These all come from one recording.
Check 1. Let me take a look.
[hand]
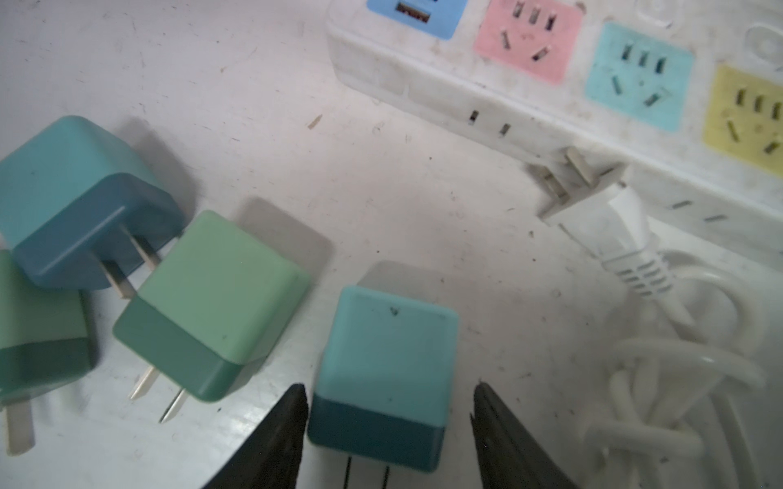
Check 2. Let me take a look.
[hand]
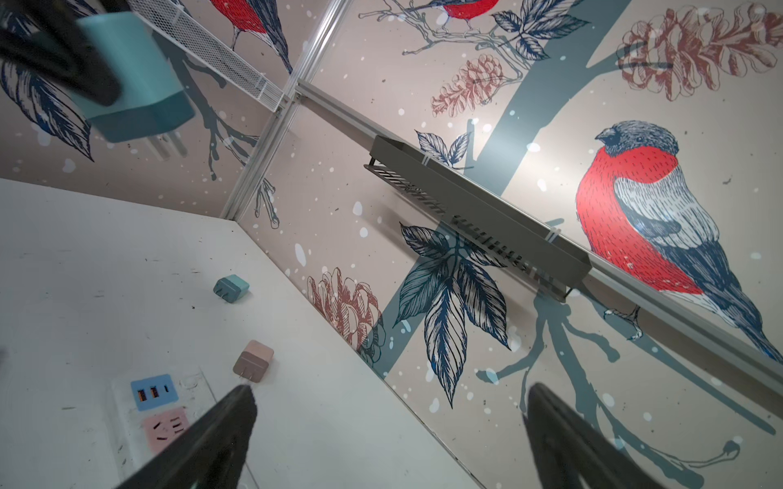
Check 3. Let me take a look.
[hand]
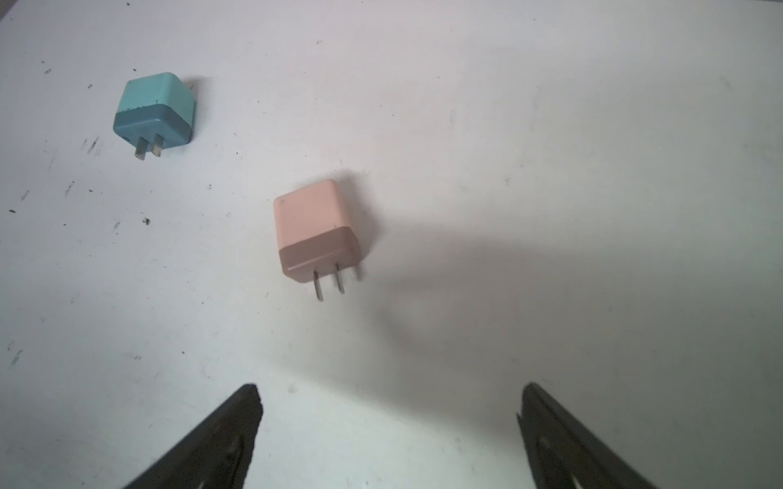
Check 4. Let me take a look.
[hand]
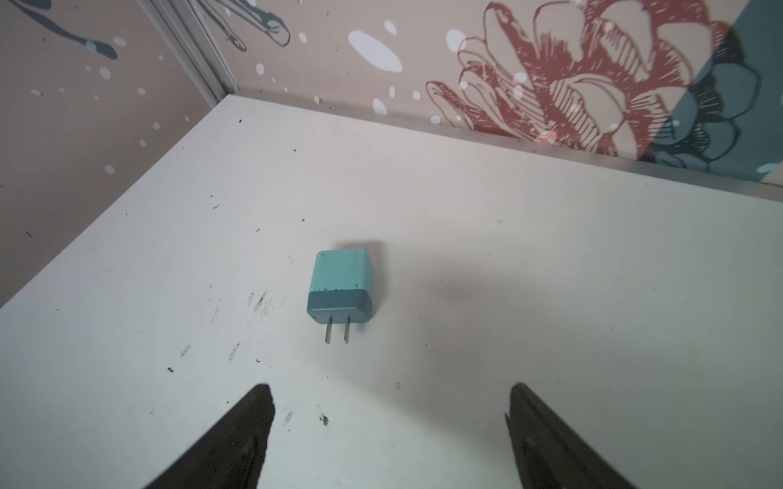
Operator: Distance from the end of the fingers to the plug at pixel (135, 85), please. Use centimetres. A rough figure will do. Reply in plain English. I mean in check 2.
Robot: Straight-line range from the fingertips to the plug at pixel (135, 85): 17 centimetres.
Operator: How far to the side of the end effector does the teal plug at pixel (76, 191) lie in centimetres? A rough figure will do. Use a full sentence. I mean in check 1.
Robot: The left-right offset of the teal plug at pixel (76, 191) with respect to the end effector is 10 centimetres to the left.
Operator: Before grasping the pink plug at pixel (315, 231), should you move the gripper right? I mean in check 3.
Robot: no
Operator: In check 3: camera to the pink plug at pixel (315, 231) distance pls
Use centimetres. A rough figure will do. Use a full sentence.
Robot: The pink plug at pixel (315, 231) appears at a camera distance of 15 centimetres.
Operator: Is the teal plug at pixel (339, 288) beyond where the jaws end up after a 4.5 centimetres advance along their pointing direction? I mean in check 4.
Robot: yes
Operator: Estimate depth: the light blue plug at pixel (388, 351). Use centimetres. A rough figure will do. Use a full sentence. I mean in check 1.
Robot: The distance from the camera to the light blue plug at pixel (388, 351) is 8 centimetres.
